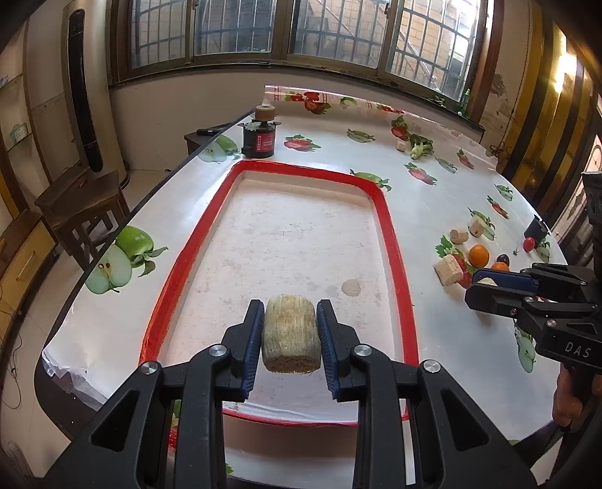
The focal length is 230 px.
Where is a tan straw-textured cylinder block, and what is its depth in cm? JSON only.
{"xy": [291, 344], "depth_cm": 9.4}
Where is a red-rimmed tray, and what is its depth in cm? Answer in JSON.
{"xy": [391, 241], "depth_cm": 24.1}
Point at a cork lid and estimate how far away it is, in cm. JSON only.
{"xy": [265, 113], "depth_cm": 33.2}
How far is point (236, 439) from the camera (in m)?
0.117
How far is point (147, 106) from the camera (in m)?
1.263
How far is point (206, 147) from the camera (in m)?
0.350
